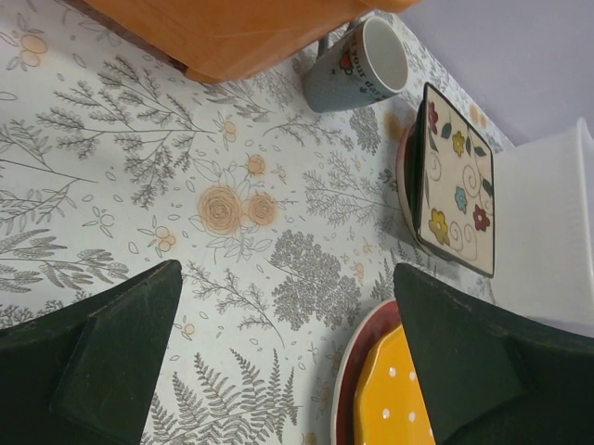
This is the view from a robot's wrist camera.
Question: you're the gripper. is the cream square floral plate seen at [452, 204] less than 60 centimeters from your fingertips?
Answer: Yes.

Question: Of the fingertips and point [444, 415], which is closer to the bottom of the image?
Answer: Point [444, 415].

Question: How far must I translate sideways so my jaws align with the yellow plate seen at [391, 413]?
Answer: Right 9.4 centimeters.

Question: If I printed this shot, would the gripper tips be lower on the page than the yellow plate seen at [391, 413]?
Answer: No.

